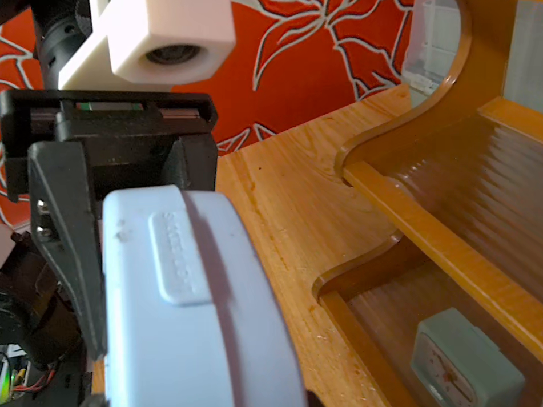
viewer distance to the point at (276, 103): 73.5 cm.
the point at (521, 207) camera distance: 27.9 cm.
spatial distance the point at (286, 8) to the point at (521, 207): 49.6 cm.
the point at (16, 264) camera range: 35.6 cm.
